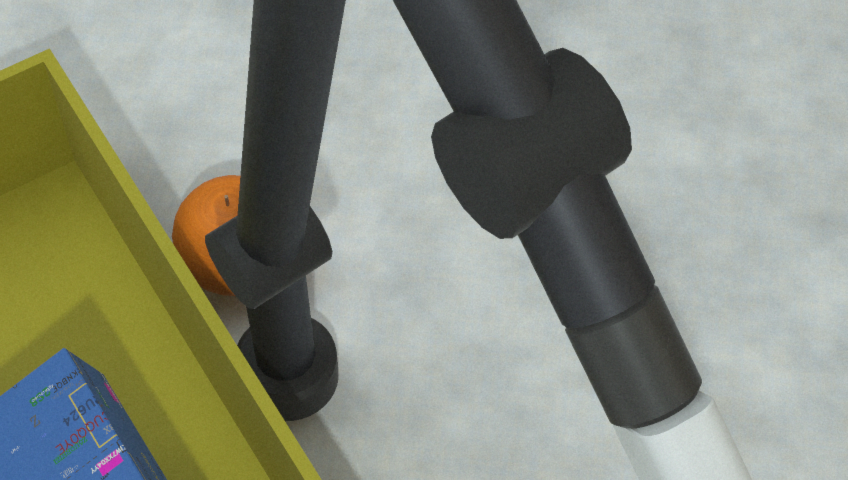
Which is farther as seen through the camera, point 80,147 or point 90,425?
point 80,147

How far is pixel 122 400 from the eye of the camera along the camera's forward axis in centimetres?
112.0

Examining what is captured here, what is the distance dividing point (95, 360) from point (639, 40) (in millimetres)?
482

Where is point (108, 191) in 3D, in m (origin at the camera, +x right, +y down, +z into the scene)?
(-0.216, -0.033, 1.138)

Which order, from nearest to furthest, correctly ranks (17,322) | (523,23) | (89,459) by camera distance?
(523,23)
(89,459)
(17,322)

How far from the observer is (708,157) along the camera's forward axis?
1.229 metres

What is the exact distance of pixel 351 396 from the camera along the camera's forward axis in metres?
1.125

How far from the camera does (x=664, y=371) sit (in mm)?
634

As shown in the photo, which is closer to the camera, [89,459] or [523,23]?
[523,23]

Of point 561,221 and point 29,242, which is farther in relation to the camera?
point 29,242

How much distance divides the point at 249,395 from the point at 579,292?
41.3 cm

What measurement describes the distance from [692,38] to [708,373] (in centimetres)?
29.3

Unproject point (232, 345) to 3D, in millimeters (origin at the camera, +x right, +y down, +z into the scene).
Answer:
(-116, 64, 1009)

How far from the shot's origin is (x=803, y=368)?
1135 millimetres

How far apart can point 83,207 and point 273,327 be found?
0.243 meters

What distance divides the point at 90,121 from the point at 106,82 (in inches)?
6.87

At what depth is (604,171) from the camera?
0.631 meters

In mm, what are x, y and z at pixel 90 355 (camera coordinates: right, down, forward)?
(-228, 79, 1138)

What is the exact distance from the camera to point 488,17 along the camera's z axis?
1.951ft

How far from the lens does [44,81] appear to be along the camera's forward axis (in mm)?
1142

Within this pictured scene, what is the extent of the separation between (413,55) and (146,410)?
35.3 centimetres

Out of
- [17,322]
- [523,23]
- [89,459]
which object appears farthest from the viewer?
[17,322]

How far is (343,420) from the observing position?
3.658 feet
